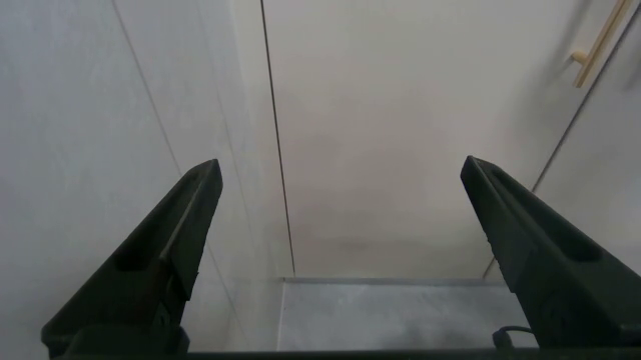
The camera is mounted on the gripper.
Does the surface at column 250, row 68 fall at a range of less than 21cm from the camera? No.
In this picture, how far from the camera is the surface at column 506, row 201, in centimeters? 9.9cm.
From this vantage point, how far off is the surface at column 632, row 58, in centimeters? 40.0cm.
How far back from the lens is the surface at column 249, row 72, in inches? 16.6in.
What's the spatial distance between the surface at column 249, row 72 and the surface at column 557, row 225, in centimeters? 40.0cm.
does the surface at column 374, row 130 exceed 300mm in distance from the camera Yes.
